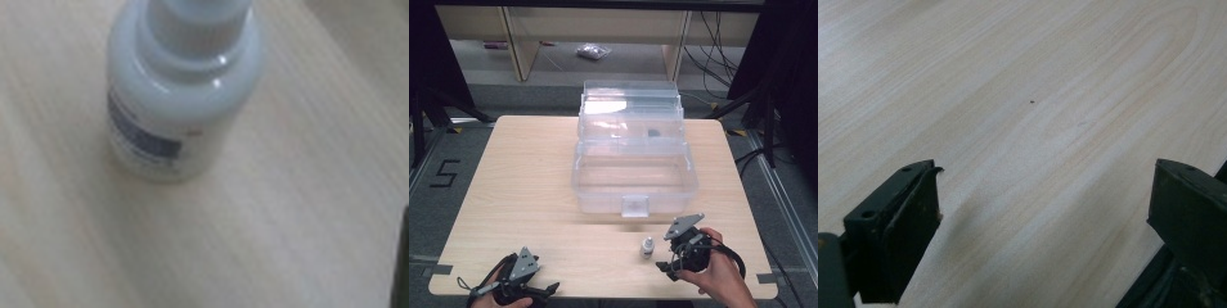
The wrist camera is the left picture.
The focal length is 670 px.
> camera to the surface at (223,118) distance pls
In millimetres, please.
133
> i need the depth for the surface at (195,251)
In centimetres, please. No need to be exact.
17
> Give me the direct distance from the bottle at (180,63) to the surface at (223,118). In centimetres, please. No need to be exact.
2
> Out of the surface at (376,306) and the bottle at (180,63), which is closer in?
bottle at (180,63)
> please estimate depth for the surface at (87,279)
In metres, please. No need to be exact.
0.16
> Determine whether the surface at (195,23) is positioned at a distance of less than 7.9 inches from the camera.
yes
